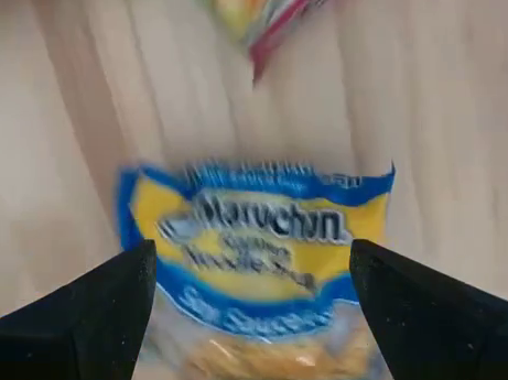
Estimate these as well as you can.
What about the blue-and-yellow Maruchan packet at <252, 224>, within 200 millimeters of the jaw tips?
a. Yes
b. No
a
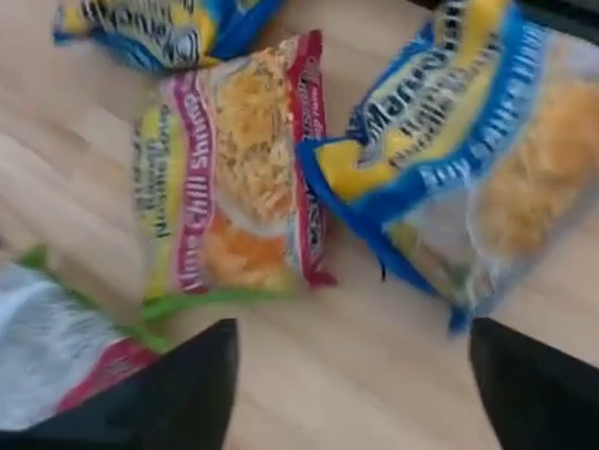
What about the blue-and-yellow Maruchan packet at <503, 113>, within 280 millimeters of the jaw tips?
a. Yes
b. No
a
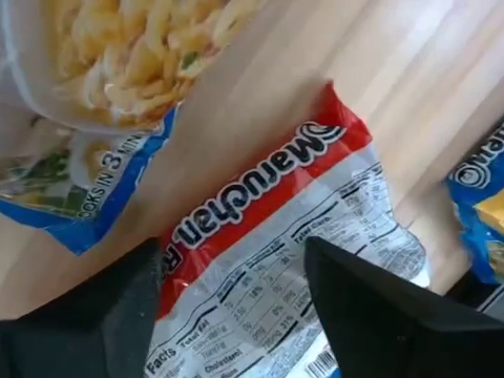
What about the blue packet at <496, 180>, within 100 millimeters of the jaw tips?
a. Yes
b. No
b
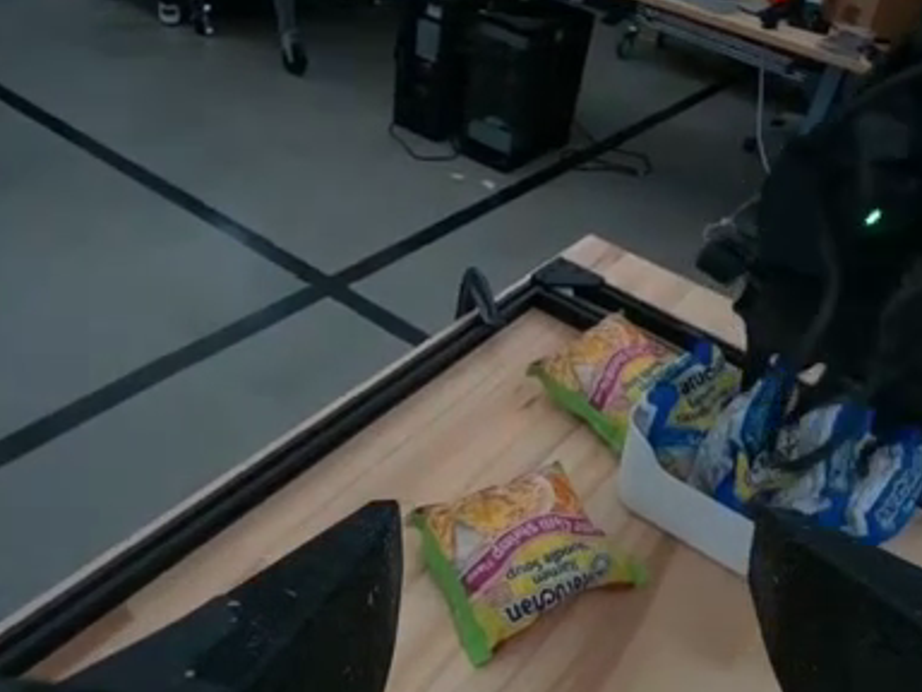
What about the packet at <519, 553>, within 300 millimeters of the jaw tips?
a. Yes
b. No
b
